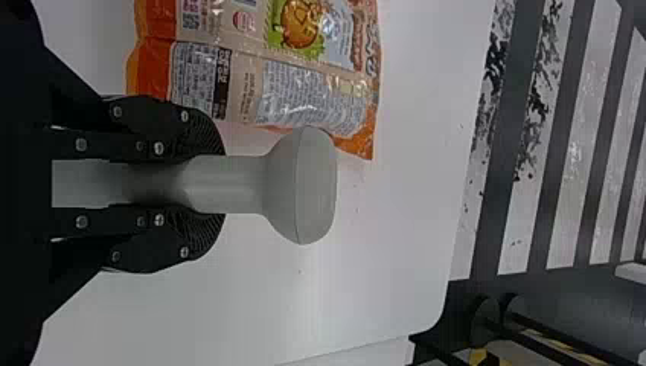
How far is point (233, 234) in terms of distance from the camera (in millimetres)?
321

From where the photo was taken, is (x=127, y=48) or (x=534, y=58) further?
(x=534, y=58)

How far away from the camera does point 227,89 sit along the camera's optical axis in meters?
0.243

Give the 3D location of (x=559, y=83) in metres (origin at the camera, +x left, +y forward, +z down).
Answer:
(-1.640, 2.321, -0.697)

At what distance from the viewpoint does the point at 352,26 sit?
298 millimetres

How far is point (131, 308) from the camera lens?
0.277 meters

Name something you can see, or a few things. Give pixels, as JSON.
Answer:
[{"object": "scanner", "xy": [300, 185]}]

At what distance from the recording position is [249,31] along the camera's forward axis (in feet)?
0.798

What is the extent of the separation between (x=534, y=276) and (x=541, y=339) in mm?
510

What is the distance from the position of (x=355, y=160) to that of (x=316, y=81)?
0.136 meters

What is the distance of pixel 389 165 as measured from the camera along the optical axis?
42.8 centimetres

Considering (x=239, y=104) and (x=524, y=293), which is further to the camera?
(x=524, y=293)

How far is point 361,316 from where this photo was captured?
16.97 inches

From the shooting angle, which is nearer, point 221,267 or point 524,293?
point 221,267

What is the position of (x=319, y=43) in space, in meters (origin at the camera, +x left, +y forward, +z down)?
(0.008, 0.278, -0.116)

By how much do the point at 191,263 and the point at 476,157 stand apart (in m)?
1.826

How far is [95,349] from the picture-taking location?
26.6cm

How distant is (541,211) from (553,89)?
2.841ft
